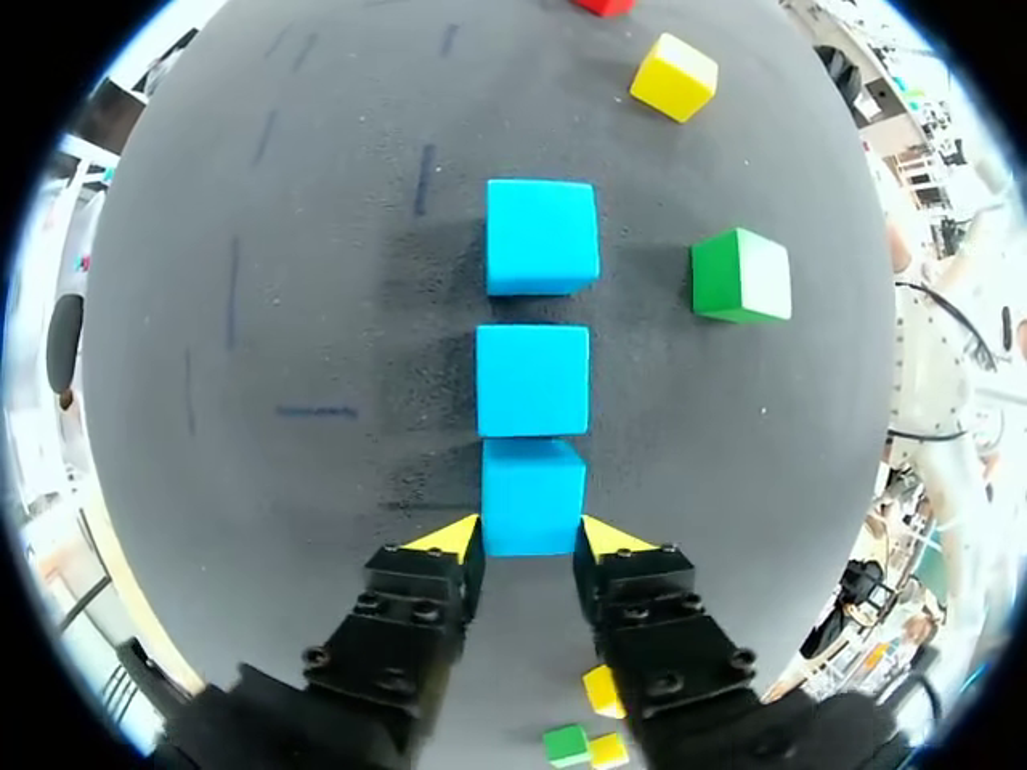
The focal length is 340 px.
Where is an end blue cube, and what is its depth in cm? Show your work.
Location: (530, 499)
Edges: (482, 498), (584, 498)
Span in the image = 584 - 482 = 102 px
Actual span: about 3.0 cm
Depth = focal length * actual span / span in the image = 340 * 3.0 / 102 = 10.0 cm
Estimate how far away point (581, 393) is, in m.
0.09
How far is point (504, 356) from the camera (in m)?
0.09
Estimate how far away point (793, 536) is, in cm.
15.8
